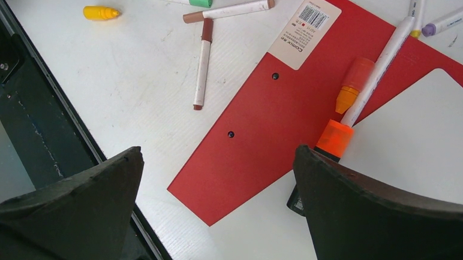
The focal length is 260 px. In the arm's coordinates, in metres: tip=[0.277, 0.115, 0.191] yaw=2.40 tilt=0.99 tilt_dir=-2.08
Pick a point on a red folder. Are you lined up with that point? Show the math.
Red folder: at (278, 112)
Going straight down, the gripper lands at: (265, 145)
Error right in the picture ≈ 0.016 m
Error up in the picture ≈ 0.038 m
Picture right, in the arm's axes = (cos(yaw), sin(yaw)) = (cos(2.40), sin(2.40)) = (-0.737, 0.675)
Picture up, in the arm's axes = (-sin(yaw), cos(yaw)) = (-0.675, -0.737)
Move = error right * picture right + error up * picture up = 0.016 * (-0.737, 0.675) + 0.038 * (-0.675, -0.737) = (-0.037, -0.017) m
New position = tip + move = (0.277, 0.115) + (-0.037, -0.017) = (0.240, 0.098) m
Length of the move = sqrt((-0.037)^2 + (-0.017)^2) = 0.041 m
Lined up (within 0.02 m)? 0.041 >= 0.02, so no
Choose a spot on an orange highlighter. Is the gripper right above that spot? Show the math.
Orange highlighter: at (361, 67)
Going straight down, the gripper lands at: (265, 145)
Error right in the picture ≈ 0.100 m
Error up in the picture ≈ 0.078 m
Picture right, in the arm's axes = (cos(yaw), sin(yaw)) = (cos(2.40), sin(2.40)) = (-0.737, 0.675)
Picture up, in the arm's axes = (-sin(yaw), cos(yaw)) = (-0.675, -0.737)
Move = error right * picture right + error up * picture up = 0.100 * (-0.737, 0.675) + 0.078 * (-0.675, -0.737) = (-0.126, 0.010) m
New position = tip + move = (0.277, 0.115) + (-0.126, 0.010) = (0.151, 0.125) m
Length of the move = sqrt((-0.126)^2 + 0.010^2) = 0.126 m
Lined up (within 0.02 m)? 0.126 >= 0.02, so no
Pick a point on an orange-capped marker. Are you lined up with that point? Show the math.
Orange-capped marker: at (333, 142)
Going straight down, the gripper lands at: (265, 145)
Error right in the picture ≈ 0.072 m
Error up in the picture ≈ 0.003 m
Picture right, in the arm's axes = (cos(yaw), sin(yaw)) = (cos(2.40), sin(2.40)) = (-0.737, 0.675)
Picture up, in the arm's axes = (-sin(yaw), cos(yaw)) = (-0.675, -0.737)
Move = error right * picture right + error up * picture up = 0.072 * (-0.737, 0.675) + 0.003 * (-0.675, -0.737) = (-0.055, 0.046) m
New position = tip + move = (0.277, 0.115) + (-0.055, 0.046) = (0.222, 0.161) m
Length of the move = sqrt((-0.055)^2 + 0.046^2) = 0.072 m
Lined up (within 0.02 m)? 0.072 >= 0.02, so no
